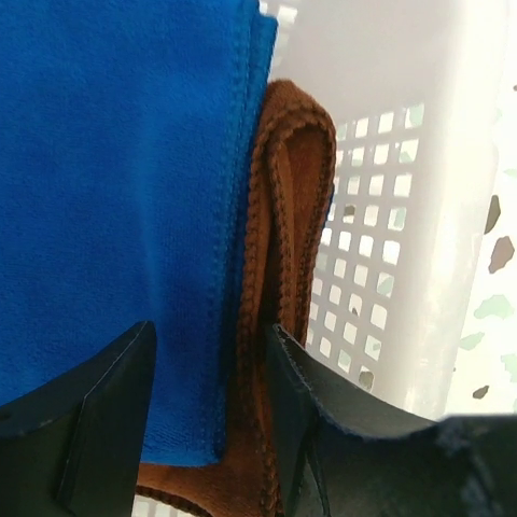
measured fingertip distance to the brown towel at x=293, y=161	66 mm
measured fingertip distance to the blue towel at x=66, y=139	83 mm
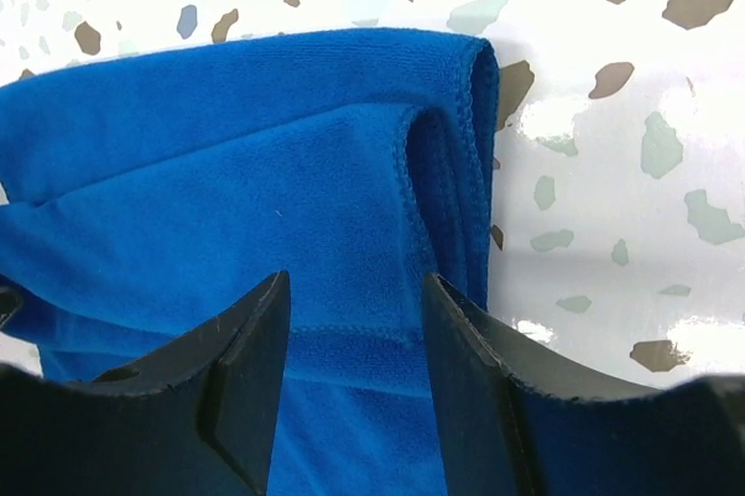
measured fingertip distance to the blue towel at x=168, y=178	118 mm
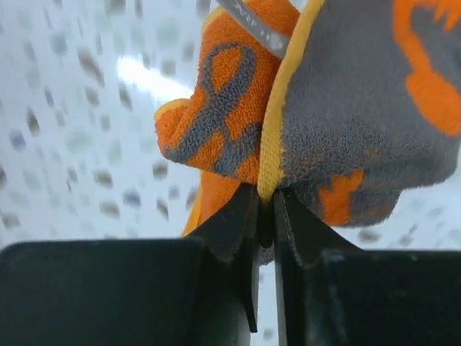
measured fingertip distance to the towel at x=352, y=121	44 mm
